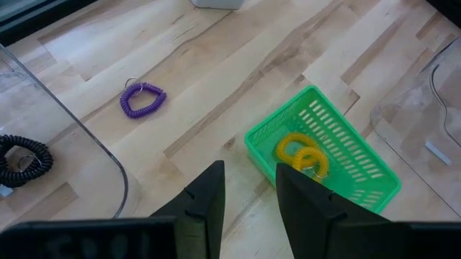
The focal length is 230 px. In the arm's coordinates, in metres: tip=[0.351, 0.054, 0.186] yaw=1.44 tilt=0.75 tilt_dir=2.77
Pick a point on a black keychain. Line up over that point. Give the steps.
Black keychain: at (25, 160)
Spot straight below the gripper: (208, 202)
Gap right in the picture: about -0.199 m
Gap up in the picture: about 0.040 m
Picture right, in the arm's axes = (cos(yaw), sin(yaw)) = (cos(1.44), sin(1.44)) = (0.130, 0.991)
Picture up, in the arm's axes = (-sin(yaw), cos(yaw)) = (-0.991, 0.130)
Move = gap right * picture right + gap up * picture up = -0.199 * (0.130, 0.991) + 0.040 * (-0.991, 0.130) = (-0.066, -0.192) m
Target = tip + move = (0.351, 0.054) + (-0.066, -0.192) = (0.285, -0.138) m
Length of the move = sqrt((-0.066)^2 + (-0.192)^2) = 0.203 m
Lined up already (within 0.02 m)? 0.203 >= 0.02, so no
